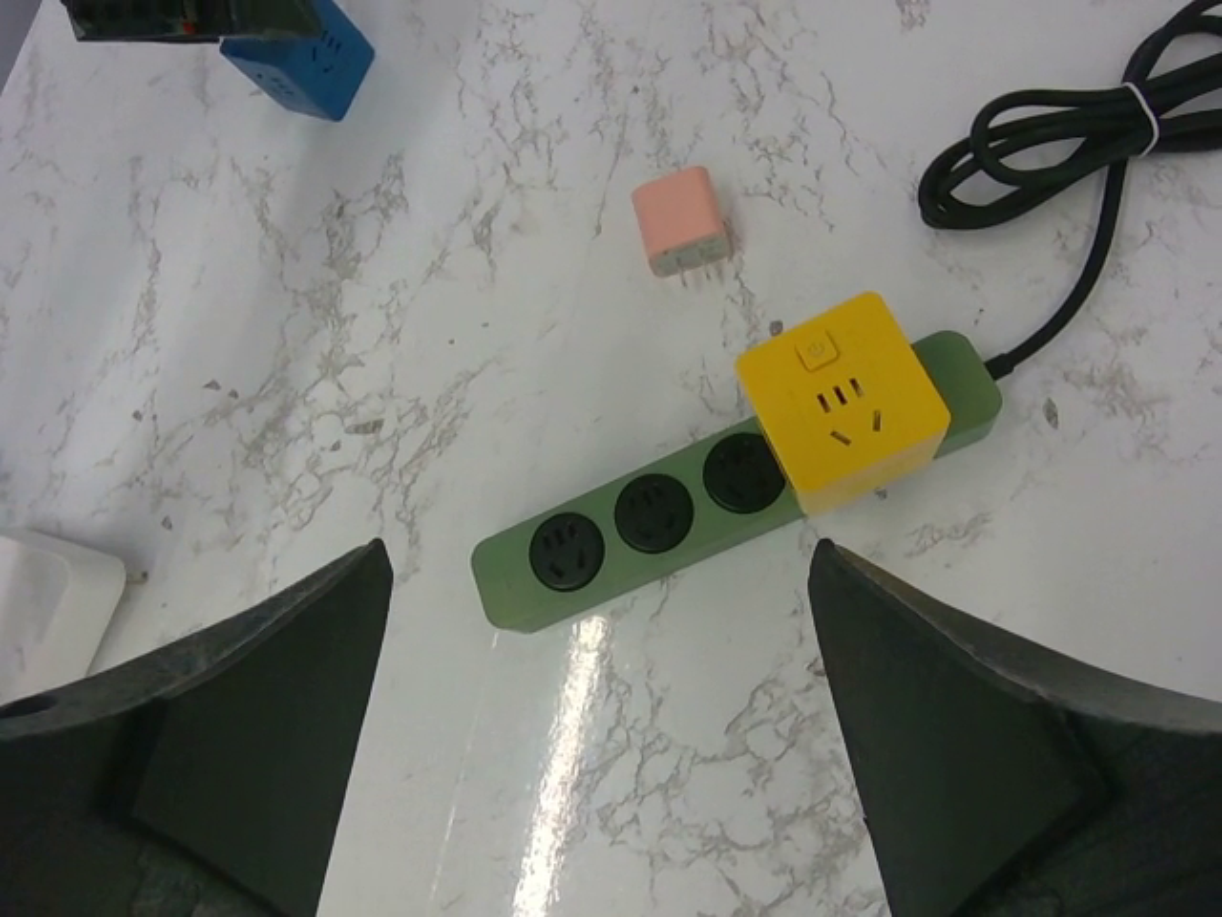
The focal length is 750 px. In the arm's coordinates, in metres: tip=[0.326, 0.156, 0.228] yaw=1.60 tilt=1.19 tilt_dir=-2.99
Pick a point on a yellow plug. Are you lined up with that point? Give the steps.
Yellow plug: at (850, 409)
Where the gripper would land if it went straight down: (743, 638)
Offset right in the picture ≈ 0.055 m
Offset up in the picture ≈ 0.072 m
Picture right, in the arm's axes = (cos(yaw), sin(yaw)) = (cos(1.60), sin(1.60)) = (-0.029, 1.000)
Picture up, in the arm's axes = (-sin(yaw), cos(yaw)) = (-1.000, -0.029)
Move = offset right * picture right + offset up * picture up = 0.055 * (-0.029, 1.000) + 0.072 * (-1.000, -0.029) = (-0.074, 0.053) m
Target = tip + move = (0.326, 0.156) + (-0.074, 0.053) = (0.252, 0.209) m
Distance to move = sqrt((-0.074)^2 + 0.053^2) = 0.091 m
Lined up (within 0.02 m)? 0.091 >= 0.02, so no
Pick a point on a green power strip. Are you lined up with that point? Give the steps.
Green power strip: at (715, 495)
Where the gripper would land if it went straight down: (743, 638)
Offset right in the picture ≈ -0.004 m
Offset up in the picture ≈ 0.060 m
Picture right, in the arm's axes = (cos(yaw), sin(yaw)) = (cos(1.60), sin(1.60)) = (-0.029, 1.000)
Picture up, in the arm's axes = (-sin(yaw), cos(yaw)) = (-1.000, -0.029)
Move = offset right * picture right + offset up * picture up = -0.004 * (-0.029, 1.000) + 0.060 * (-1.000, -0.029) = (-0.060, -0.006) m
Target = tip + move = (0.326, 0.156) + (-0.060, -0.006) = (0.266, 0.150) m
Distance to move = sqrt((-0.060)^2 + (-0.006)^2) = 0.060 m
Lined up (within 0.02 m)? 0.060 >= 0.02, so no
